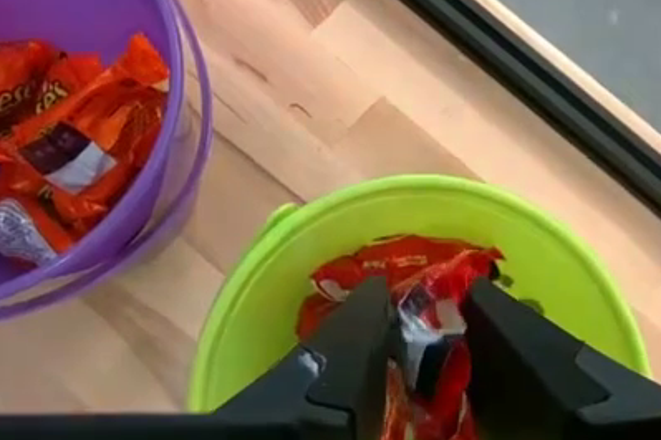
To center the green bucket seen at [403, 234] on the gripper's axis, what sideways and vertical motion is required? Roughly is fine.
Go 3 millimeters to the left and 23 millimeters down.

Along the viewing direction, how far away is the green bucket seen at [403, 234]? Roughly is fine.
Maybe 204 millimeters.

